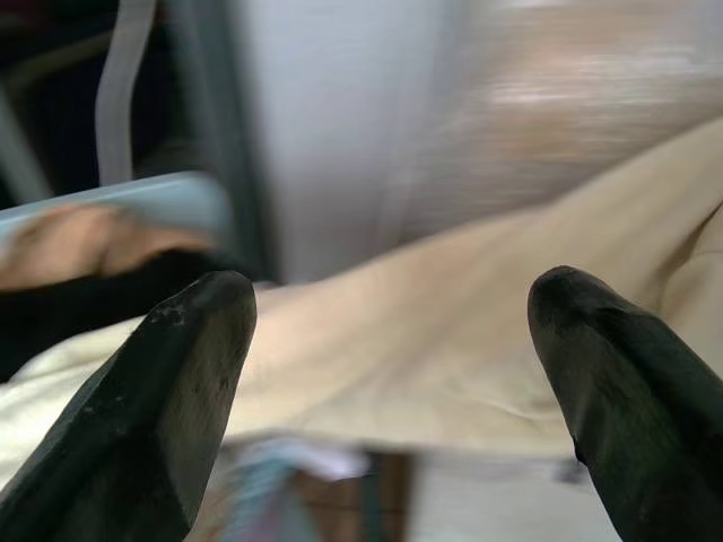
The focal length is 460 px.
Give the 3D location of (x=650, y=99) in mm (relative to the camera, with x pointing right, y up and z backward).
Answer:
(127, 76, -204)

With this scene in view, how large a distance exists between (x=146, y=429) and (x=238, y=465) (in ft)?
0.69

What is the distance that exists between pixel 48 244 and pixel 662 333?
416 mm

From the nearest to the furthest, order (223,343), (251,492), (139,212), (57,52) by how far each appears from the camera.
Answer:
(223,343) → (251,492) → (139,212) → (57,52)

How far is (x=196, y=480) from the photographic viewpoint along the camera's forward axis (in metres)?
0.07

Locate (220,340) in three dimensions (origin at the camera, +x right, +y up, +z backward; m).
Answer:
(-0.026, -0.012, -0.081)

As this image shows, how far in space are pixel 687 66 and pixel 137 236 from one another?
0.40 meters

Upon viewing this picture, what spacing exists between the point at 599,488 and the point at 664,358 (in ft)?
0.09

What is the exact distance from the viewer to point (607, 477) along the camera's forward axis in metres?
0.07

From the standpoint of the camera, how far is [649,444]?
6.3cm

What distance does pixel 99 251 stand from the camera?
37.2 centimetres

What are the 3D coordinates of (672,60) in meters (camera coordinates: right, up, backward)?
(0.135, 0.093, -0.201)

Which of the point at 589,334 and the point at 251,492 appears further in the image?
the point at 251,492

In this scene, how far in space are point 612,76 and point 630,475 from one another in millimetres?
195

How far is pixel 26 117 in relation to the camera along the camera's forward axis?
0.92 meters

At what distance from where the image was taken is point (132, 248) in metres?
0.39

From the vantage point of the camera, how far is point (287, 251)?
0.93 metres

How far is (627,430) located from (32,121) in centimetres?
116.5

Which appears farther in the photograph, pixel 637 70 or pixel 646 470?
pixel 637 70

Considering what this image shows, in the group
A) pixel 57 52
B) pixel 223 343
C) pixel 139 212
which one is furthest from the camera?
pixel 57 52

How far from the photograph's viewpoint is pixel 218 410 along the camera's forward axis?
8.1cm

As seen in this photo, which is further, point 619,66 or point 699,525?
point 619,66

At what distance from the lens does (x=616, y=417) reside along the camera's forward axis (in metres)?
0.07
